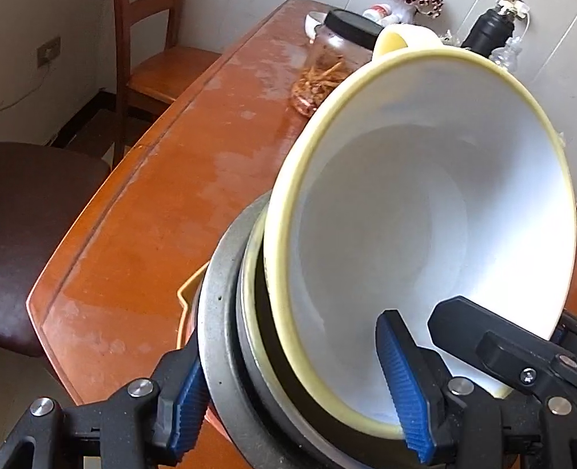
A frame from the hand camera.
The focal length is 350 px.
Roughly how far is the metal pan located at [228, 320] from the yellow bowl located at [422, 217] in the actual scene, in centimetres? Leave out the unit.
8.0
Which lies at a shorter distance from the camera: pixel [244, 407] or the yellow bowl located at [422, 217]?
pixel [244, 407]
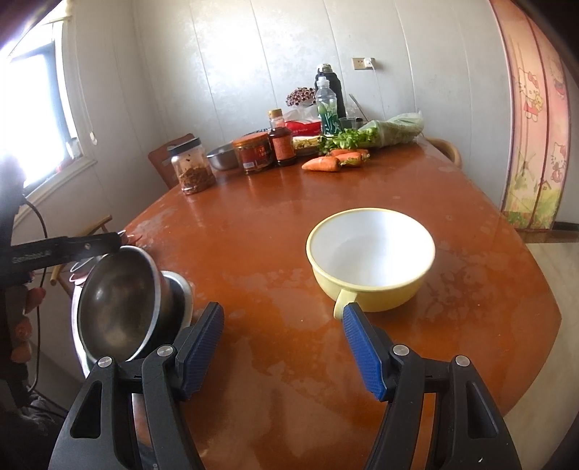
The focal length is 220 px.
Roughly how far is pixel [224, 257] from the yellow bowl located at [371, 259] in the actual scene, in centimetres? Leave out the unit.
18.3
Which lies at a shorter distance from the camera: the yellow bowl located at [371, 259] or pixel [189, 176]?
yellow bowl located at [371, 259]
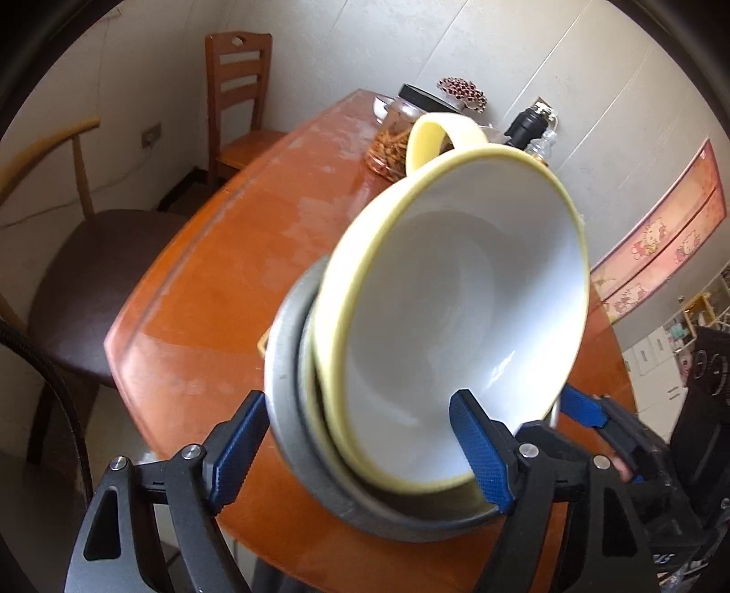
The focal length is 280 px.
Roughly how far is the table located at [237, 256] from pixel [597, 279] in the actual scene, in centimetres? Leave out the unit.
217.1
Which lies at a shorter distance from the camera: pixel [597, 279] or the steel bowl located at [292, 411]?
steel bowl located at [292, 411]
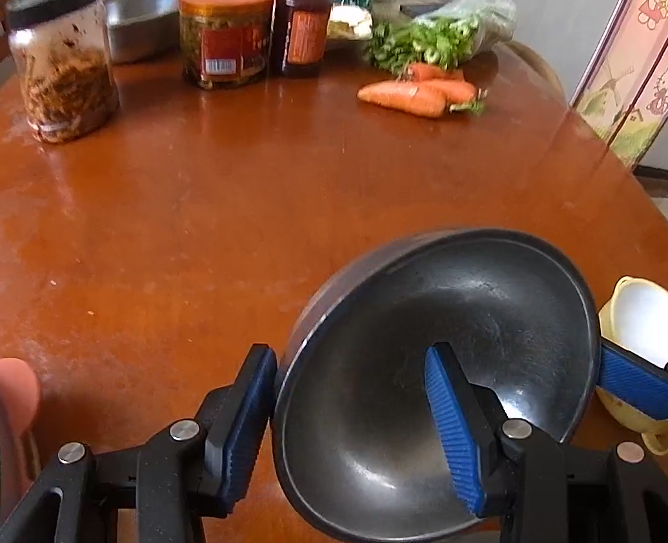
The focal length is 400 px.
Roughly how far is the counter located at [229, 212] from pixel [475, 435] in the actual scene, in centimetres? Leave out the unit.
22.9
Which lies at a shorter distance from the camera: the counter located at [229, 212] or the steel bowl located at [381, 380]?
steel bowl
